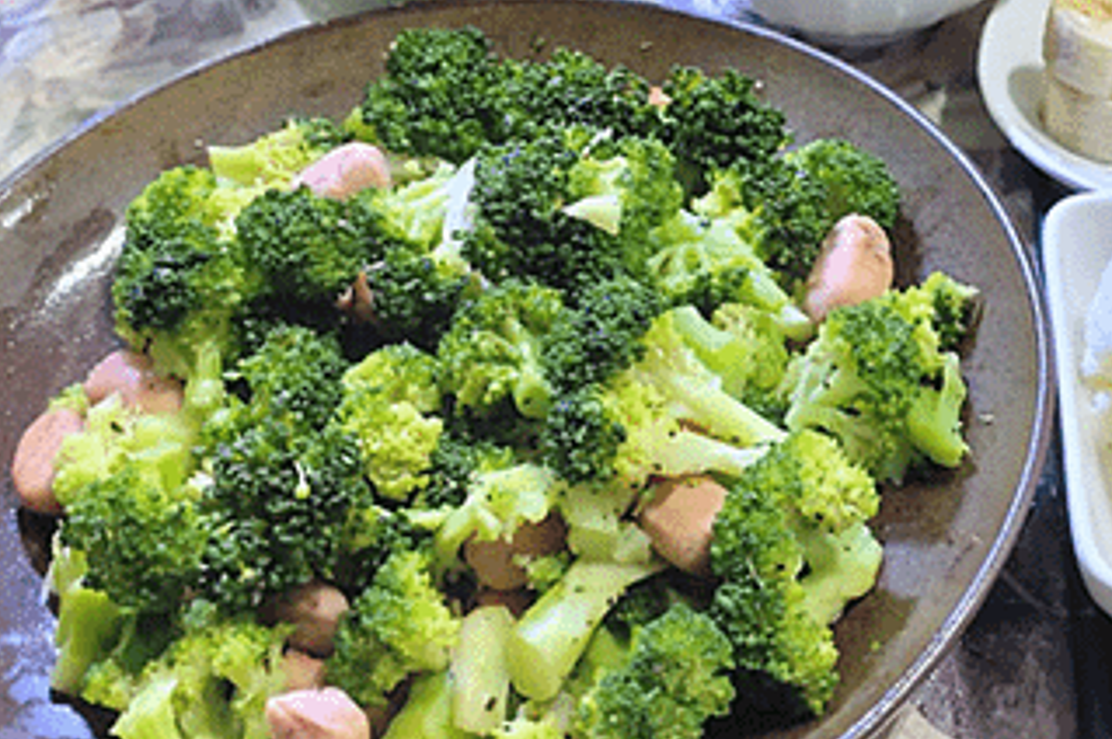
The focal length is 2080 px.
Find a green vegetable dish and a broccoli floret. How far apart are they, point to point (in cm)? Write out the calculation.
Green vegetable dish: pixel (489, 440), depth ≈ 40.9 cm
Broccoli floret: pixel (793, 569), depth ≈ 37.6 cm
Difference across the image ≈ 6.3 cm
Depth difference = 40.9 - 37.6 = 3.3 cm
Total distance = sqrt(difference across the image^2 + depth difference^2) = sqrt(6.3^2 + 3.3^2) = 7.1 cm
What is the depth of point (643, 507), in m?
0.390
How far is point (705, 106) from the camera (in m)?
0.464
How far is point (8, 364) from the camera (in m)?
0.440
